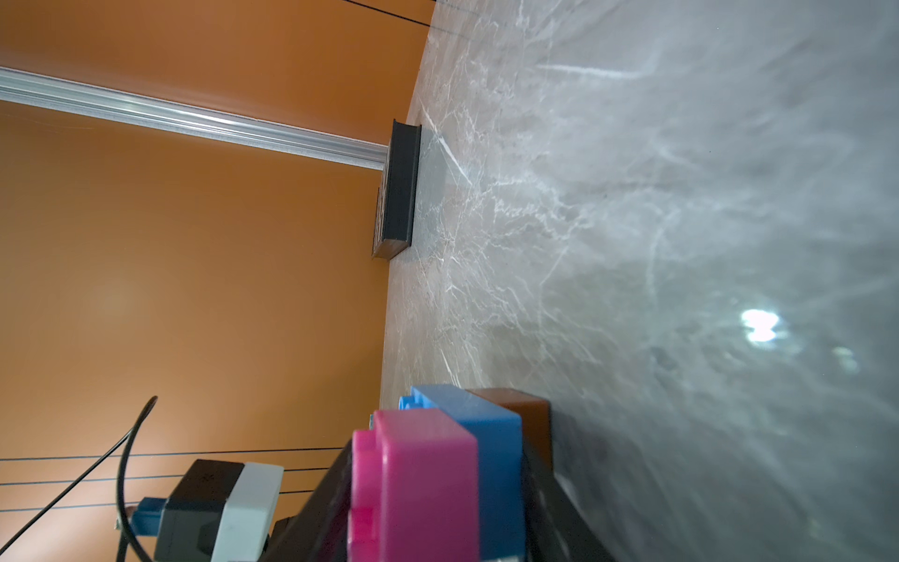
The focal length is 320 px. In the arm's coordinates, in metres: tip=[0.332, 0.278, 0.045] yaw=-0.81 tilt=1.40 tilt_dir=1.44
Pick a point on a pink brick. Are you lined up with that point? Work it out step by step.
Pink brick: pixel (418, 486)
Going straight down, the gripper lands at: (538, 452)
Gap right in the image ≈ 0.031 m (measured in the arm's xy plane; from this camera angle, the point appears left of the landing spot)
Gap up in the image ≈ -0.002 m
Image right, in the arm's axes = (cos(yaw), sin(yaw)) = (cos(-0.81), sin(-0.81)) = (0.689, -0.724)
Image up, in the arm's axes = (-sin(yaw), cos(yaw)) = (0.724, 0.689)
Move = gap right · image right + gap up · image up = 0.031 · (0.689, -0.724) + (-0.002) · (0.724, 0.689) = (0.020, -0.024) m
Target = tip + move = (0.332, 0.278) + (0.020, -0.024) = (0.352, 0.254) m
Length of the move = √(0.020² + (-0.024)²) = 0.031 m
Lined up (within 0.02 m)? 0.031 ≥ 0.02, so no
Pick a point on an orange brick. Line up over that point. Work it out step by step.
Orange brick: pixel (537, 427)
Going straight down, the gripper lands at: (538, 452)
Gap right in the image ≈ 0.001 m
Gap up in the image ≈ 0.007 m
Image right, in the arm's axes = (cos(yaw), sin(yaw)) = (cos(-0.81), sin(-0.81)) = (0.689, -0.724)
Image up, in the arm's axes = (-sin(yaw), cos(yaw)) = (0.724, 0.689)
Move = gap right · image right + gap up · image up = 0.001 · (0.689, -0.724) + 0.007 · (0.724, 0.689) = (0.006, 0.004) m
Target = tip + move = (0.332, 0.278) + (0.006, 0.004) = (0.338, 0.282) m
Length of the move = √(0.006² + 0.004²) = 0.007 m
Lined up before the move (within 0.02 m)? 0.007 < 0.02, so yes
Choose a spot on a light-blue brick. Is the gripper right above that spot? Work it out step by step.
Light-blue brick: pixel (490, 438)
Going straight down, the gripper lands at: (538, 452)
Gap right in the image ≈ 0.018 m (measured in the arm's xy plane; from this camera angle, the point appears left of the landing spot)
Gap up in the image ≈ 0.005 m
Image right, in the arm's axes = (cos(yaw), sin(yaw)) = (cos(-0.81), sin(-0.81)) = (0.689, -0.724)
Image up, in the arm's axes = (-sin(yaw), cos(yaw)) = (0.724, 0.689)
Move = gap right · image right + gap up · image up = 0.018 · (0.689, -0.724) + 0.005 · (0.724, 0.689) = (0.016, -0.010) m
Target = tip + move = (0.332, 0.278) + (0.016, -0.010) = (0.348, 0.268) m
Length of the move = √(0.016² + (-0.010)²) = 0.019 m
Lined up (within 0.02 m)? 0.019 < 0.02, so yes
